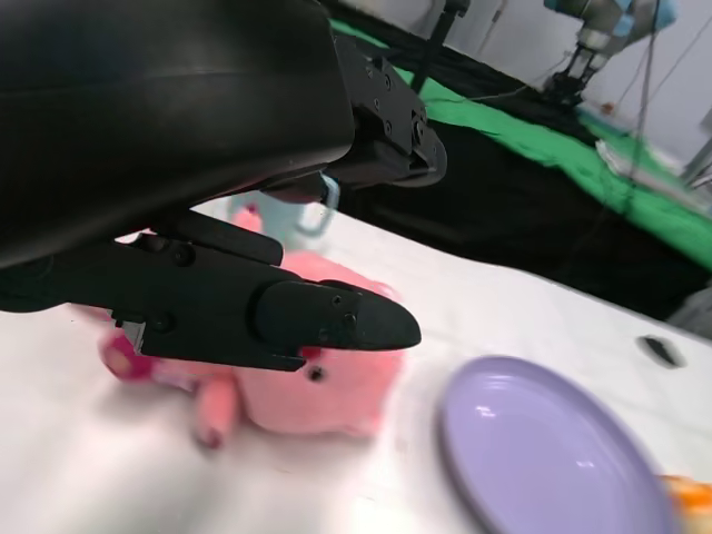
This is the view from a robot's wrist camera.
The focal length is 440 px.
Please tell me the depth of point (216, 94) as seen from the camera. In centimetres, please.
6.5 cm or so.
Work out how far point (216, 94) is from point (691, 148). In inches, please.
It comes to 90.7 in.
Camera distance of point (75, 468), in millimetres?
Estimated at 245 mm.
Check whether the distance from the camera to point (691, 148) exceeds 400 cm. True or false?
False
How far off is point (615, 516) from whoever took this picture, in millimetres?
I'd estimate 350 mm.
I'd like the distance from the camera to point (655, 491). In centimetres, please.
Roughly 36.4 cm from the viewpoint.
